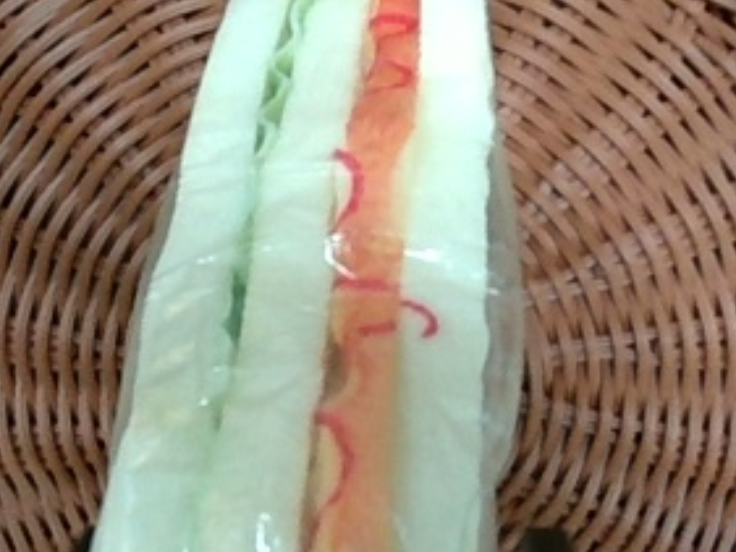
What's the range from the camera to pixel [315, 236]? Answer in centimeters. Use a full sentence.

The distance between the lens and pixel [315, 236] is 14.8 centimeters.

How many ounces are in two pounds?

There are 32 ounces in two pounds.

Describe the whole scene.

A white-bread sandwich in clear plastic wrap lies on a brown woven wicker surface. Its layers show a green leafy filling on one side and an orange filling with thin red strips on the other. Small dark shapes are visible at the bottom edge of the photo.

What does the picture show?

It shows a plastic-wrapped sandwich with green and orange fillings resting on a brown wicker basket.

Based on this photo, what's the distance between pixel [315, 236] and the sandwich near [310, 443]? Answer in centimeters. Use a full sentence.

The estimated distance from the sandwich near [310, 443] to pixel [315, 236] is 3.3 centimeters.

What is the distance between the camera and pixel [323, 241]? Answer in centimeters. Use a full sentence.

Pixel [323, 241] lies at roughly 14.7 centimeters from the camera.

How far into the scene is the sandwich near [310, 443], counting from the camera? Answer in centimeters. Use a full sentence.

In this image, the depth of the sandwich near [310, 443] is roughly 13.0 centimeters.

